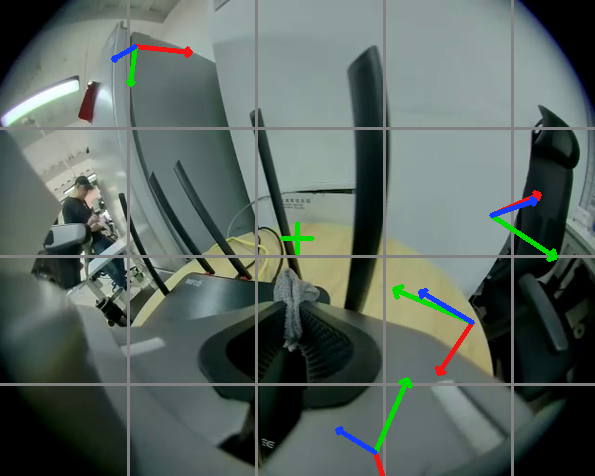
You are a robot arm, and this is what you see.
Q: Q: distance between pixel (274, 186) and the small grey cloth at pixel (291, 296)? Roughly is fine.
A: 93 millimeters
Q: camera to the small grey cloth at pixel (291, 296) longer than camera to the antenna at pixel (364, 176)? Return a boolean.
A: true
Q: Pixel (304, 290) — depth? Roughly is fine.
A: 112 millimeters
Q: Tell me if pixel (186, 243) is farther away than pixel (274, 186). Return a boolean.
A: true
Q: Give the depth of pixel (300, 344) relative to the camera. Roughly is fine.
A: 95 millimeters
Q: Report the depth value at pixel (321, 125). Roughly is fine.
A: 262 millimeters
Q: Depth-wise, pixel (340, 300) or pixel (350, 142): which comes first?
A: pixel (340, 300)
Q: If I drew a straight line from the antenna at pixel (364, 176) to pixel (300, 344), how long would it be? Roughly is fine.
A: 122 millimeters
